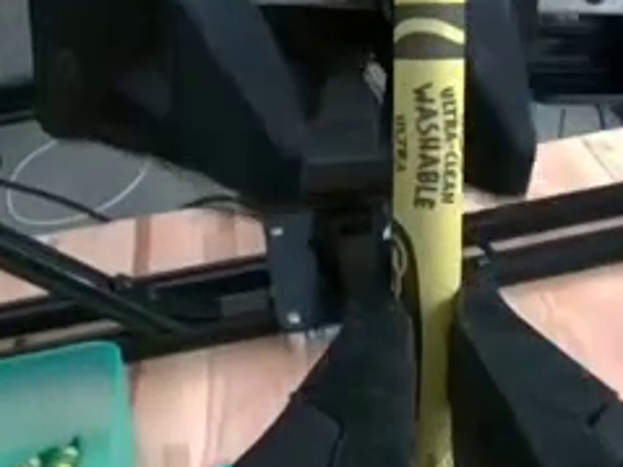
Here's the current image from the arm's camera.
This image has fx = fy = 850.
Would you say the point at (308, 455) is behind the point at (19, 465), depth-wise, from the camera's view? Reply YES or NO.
NO
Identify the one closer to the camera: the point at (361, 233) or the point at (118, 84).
the point at (118, 84)
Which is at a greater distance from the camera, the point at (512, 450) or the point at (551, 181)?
the point at (551, 181)
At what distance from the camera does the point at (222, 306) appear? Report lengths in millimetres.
616 mm
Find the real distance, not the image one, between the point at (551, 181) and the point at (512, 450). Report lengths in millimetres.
675 mm
